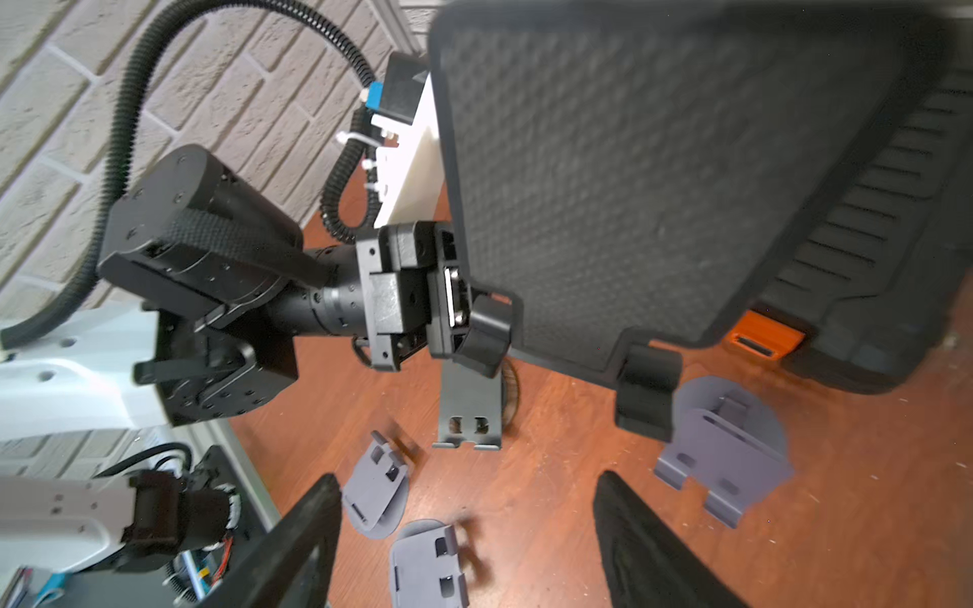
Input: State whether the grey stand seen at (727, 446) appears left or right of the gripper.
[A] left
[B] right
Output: B
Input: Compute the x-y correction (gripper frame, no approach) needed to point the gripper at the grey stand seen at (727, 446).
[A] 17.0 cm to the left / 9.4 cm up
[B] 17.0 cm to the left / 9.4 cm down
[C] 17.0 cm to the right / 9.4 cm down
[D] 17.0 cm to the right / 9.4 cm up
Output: C
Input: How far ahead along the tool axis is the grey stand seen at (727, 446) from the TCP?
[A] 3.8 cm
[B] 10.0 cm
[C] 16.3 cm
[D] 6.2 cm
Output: B
